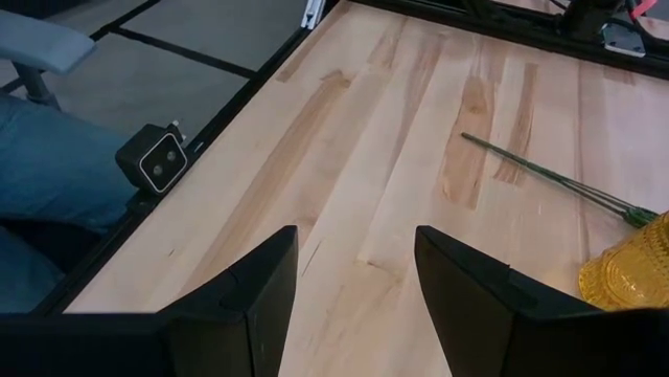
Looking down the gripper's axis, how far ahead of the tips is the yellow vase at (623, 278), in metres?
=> 0.113 m
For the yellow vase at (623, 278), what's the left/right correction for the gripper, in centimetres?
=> 20.4 cm right
